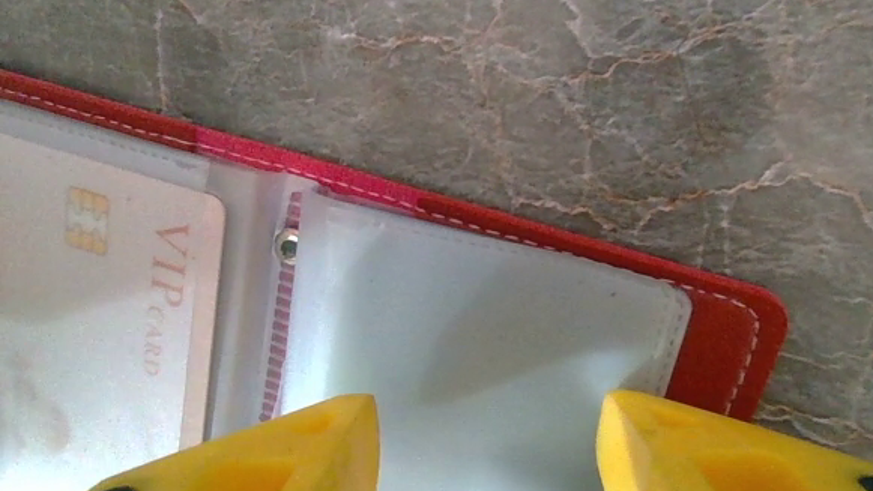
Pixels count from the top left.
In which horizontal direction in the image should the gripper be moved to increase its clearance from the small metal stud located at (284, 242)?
right
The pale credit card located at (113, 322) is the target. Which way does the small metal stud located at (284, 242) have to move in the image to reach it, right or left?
left
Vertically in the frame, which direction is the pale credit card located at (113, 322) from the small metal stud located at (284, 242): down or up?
down
